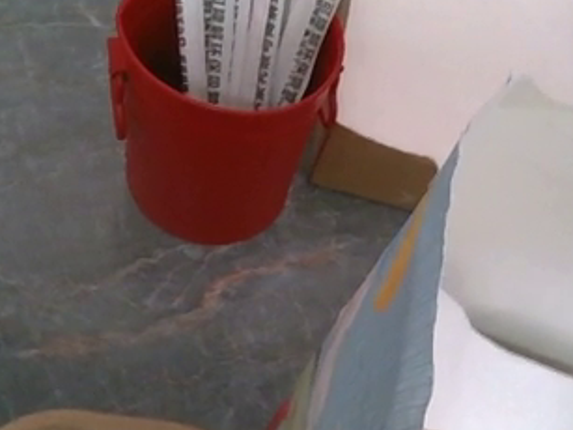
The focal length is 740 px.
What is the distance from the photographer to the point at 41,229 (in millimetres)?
390

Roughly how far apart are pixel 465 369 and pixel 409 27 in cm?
28.5

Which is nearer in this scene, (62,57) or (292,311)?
(292,311)

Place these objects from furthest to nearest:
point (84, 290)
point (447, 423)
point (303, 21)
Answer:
point (84, 290) > point (303, 21) > point (447, 423)

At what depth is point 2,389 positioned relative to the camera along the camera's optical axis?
345 millimetres

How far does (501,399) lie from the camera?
0.742ft

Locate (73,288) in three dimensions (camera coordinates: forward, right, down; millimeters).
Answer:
(377, -107, 38)

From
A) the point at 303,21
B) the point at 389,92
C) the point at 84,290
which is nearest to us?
the point at 303,21

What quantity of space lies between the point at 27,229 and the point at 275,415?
0.525 ft

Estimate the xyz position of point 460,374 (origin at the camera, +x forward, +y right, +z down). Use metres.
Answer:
(0.222, 0.054, 0.050)

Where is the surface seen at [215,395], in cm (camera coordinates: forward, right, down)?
(36.2, -3.5, 9.0)

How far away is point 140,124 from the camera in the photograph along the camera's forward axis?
0.343 meters

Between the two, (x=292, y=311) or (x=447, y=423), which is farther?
(x=292, y=311)

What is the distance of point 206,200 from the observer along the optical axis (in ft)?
1.206

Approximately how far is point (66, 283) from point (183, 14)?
5.66 inches

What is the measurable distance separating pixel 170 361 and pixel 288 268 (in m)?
0.084

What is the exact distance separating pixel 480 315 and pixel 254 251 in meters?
0.200

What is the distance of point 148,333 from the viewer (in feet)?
1.222

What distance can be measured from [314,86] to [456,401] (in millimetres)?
188

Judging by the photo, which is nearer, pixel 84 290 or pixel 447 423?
pixel 447 423

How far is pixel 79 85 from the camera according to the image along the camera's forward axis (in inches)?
17.34

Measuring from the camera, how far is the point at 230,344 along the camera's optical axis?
378mm

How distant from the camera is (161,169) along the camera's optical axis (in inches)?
14.12
